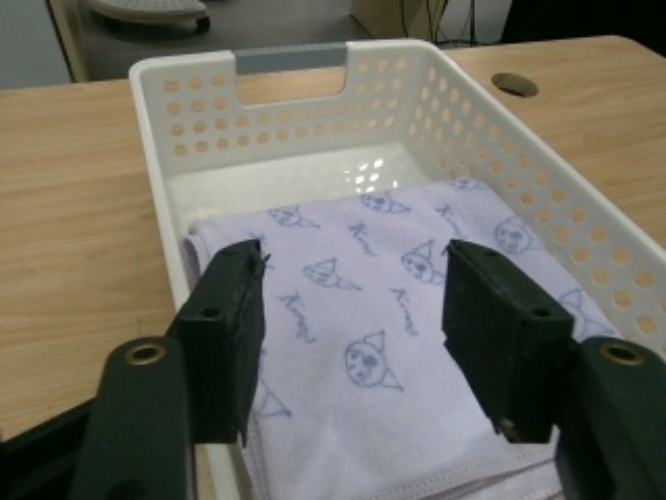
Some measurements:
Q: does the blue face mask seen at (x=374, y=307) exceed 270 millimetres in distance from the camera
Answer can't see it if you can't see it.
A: can't see it
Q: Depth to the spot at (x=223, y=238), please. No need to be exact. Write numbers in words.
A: Two hundred twenty-six millimetres
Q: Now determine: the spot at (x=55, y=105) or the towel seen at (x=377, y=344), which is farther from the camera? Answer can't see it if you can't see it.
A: The spot at (x=55, y=105)
